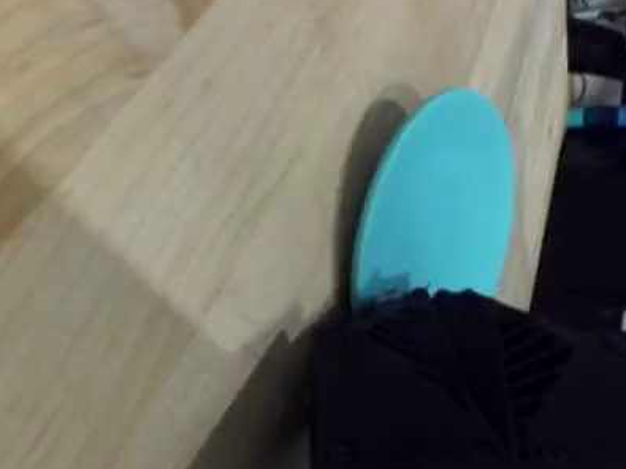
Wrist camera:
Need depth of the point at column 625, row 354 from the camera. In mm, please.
155
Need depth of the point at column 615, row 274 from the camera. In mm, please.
2014
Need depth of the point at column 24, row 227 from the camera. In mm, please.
85
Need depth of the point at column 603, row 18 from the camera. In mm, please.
2017
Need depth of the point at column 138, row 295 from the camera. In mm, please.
106
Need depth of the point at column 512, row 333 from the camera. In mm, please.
163
